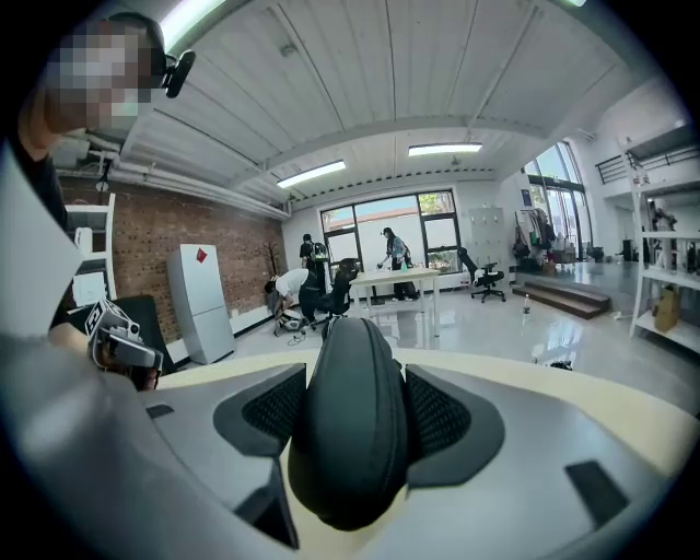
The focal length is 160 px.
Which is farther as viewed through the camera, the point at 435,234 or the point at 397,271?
the point at 435,234

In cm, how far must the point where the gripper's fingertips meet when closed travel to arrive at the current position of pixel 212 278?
245.4

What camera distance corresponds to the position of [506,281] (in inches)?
113.82

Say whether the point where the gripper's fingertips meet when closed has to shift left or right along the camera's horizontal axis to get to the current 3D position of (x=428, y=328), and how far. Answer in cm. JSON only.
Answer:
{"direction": "right", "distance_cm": 93.2}

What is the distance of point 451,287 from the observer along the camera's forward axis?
3518 millimetres

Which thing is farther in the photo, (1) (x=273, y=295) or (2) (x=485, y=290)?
(1) (x=273, y=295)

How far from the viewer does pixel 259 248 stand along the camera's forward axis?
3319 millimetres

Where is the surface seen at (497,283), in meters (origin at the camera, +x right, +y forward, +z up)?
(3.019, 2.928, 0.032)

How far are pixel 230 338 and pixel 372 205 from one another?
157.90 inches

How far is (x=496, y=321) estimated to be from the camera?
5.762ft

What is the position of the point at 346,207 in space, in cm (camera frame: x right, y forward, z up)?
(-26.1, 400.3, 200.1)

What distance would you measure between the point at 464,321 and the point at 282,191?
13.748 ft

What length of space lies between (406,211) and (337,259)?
212.7 cm

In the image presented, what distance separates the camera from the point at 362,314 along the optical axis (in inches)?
113.75

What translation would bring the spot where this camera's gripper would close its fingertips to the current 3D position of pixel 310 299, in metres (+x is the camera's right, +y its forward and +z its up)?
(-0.727, 2.457, -0.168)

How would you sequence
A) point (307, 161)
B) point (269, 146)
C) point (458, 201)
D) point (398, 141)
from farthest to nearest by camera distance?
point (458, 201)
point (307, 161)
point (398, 141)
point (269, 146)

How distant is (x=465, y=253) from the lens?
2.799 m

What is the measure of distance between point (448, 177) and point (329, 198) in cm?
287.5

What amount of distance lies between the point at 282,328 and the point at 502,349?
10.391 feet

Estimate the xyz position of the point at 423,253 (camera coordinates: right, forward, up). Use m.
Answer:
(1.653, 3.857, 0.787)

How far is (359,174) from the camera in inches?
121.36

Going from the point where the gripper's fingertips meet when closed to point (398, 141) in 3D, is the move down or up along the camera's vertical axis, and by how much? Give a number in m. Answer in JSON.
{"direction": "up", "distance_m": 2.329}

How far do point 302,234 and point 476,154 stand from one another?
170.51 inches

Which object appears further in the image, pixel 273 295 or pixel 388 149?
pixel 273 295

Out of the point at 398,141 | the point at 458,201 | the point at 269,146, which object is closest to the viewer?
the point at 269,146

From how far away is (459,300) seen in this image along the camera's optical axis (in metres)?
2.807

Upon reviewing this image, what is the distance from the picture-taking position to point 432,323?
2.128m
